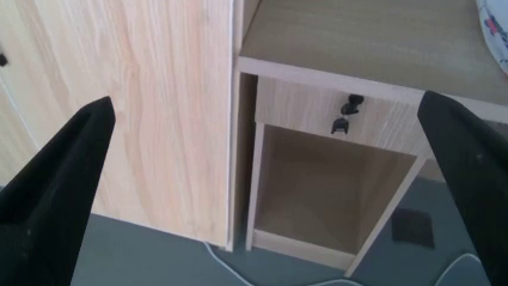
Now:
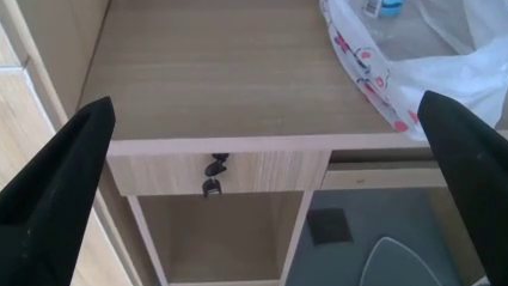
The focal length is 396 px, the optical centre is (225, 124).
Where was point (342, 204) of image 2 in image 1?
[430, 209]
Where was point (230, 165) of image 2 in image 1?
[361, 111]
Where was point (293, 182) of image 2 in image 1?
[410, 144]
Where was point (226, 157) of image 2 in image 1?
[361, 101]
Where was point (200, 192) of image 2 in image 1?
[326, 131]
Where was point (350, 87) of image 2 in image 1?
[492, 66]
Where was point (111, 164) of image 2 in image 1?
[260, 86]
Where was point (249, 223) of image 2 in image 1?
[337, 198]
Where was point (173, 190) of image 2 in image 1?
[301, 126]
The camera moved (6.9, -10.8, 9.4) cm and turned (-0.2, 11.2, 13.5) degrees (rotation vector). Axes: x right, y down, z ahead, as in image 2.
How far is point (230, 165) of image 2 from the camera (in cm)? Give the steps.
In image 1: (361, 111)
Lens distortion: small
With the camera's turn undone = (361, 111) rotated by (0.2, -11.2, -13.5) degrees = (273, 89)
Shift in y = 89 - 165 = -76 px
Pixels from centre = 89 - 124 = -35 px
Depth = (focal length × move down - pixels from centre × move ahead) / shift = (396 × (-10.8) - (-35) × 9.4) / (-76) = (-4276.8 - (-329)) / (-76) = -3947.8 / (-76) = 51.9 cm
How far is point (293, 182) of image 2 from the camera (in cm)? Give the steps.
In image 1: (410, 144)
Lens distortion: small
With the camera's turn undone = (410, 144) rotated by (0.2, -11.2, -13.5) degrees = (323, 109)
Shift in y = 109 - 182 = -73 px
Pixels from centre = 109 - 124 = -15 px
Depth = (focal length × move down - pixels from centre × move ahead) / shift = (396 × (-10.8) - (-15) × 9.4) / (-73) = (-4276.8 - (-141)) / (-73) = -4135.8 / (-73) = 56.7 cm
